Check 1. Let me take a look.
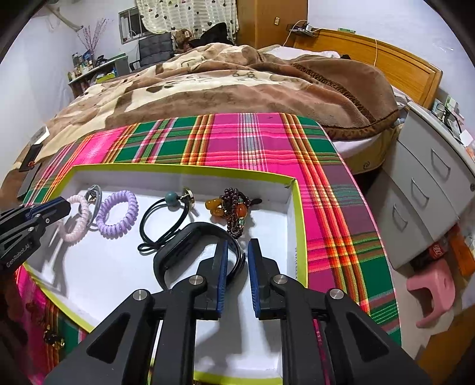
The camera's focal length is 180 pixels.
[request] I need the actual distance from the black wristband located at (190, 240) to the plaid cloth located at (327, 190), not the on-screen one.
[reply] 14.7 centimetres
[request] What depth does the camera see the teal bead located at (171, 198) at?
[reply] 16.2 centimetres
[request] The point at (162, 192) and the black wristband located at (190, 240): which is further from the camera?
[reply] the point at (162, 192)
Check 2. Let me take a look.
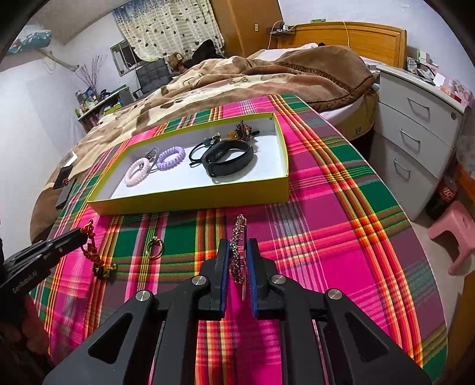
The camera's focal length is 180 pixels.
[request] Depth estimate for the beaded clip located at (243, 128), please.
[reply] 24.0 centimetres
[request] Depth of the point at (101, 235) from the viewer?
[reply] 20.2 centimetres
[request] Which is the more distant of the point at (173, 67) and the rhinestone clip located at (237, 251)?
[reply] the point at (173, 67)
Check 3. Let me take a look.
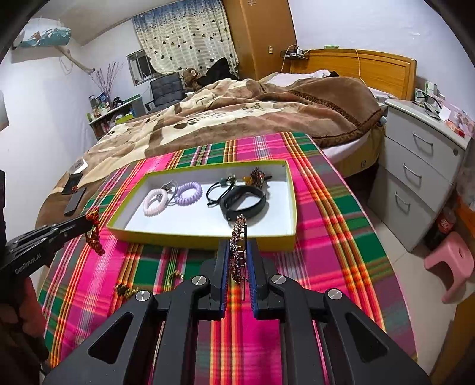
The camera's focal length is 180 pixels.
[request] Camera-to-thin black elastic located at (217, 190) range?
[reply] 30.8 centimetres
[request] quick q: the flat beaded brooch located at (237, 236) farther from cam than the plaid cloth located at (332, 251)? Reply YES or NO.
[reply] NO
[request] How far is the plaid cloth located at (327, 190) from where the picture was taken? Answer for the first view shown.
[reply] 18.1 centimetres
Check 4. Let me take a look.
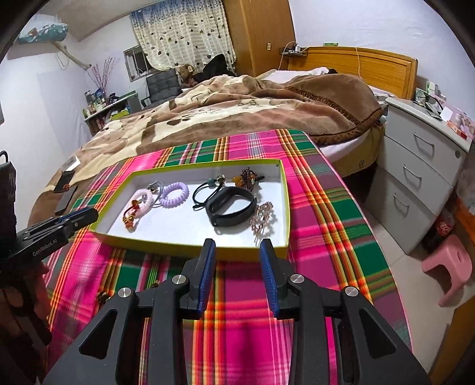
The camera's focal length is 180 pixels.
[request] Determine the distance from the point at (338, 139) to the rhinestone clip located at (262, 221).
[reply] 52.6 centimetres
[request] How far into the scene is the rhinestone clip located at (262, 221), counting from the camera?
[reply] 21.4 centimetres
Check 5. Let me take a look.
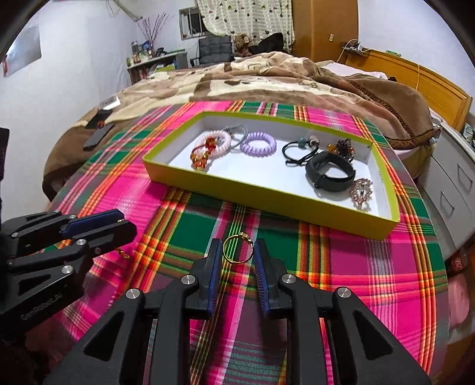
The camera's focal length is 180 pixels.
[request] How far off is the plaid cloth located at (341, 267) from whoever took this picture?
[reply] 12.9 centimetres
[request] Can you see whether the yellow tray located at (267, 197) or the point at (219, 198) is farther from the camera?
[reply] the point at (219, 198)
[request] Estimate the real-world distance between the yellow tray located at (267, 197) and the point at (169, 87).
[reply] 95.8 centimetres
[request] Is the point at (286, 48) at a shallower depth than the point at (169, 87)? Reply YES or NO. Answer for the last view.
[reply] NO
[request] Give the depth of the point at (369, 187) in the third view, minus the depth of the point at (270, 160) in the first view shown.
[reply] 59.9 centimetres
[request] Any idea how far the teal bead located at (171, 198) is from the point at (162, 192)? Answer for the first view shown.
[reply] 2.0 centimetres
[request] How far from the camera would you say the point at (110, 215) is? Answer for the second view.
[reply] 22.3 centimetres
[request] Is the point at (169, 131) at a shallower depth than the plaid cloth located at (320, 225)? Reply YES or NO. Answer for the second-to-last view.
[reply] NO
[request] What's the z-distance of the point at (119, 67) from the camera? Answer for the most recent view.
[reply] 147.2 centimetres
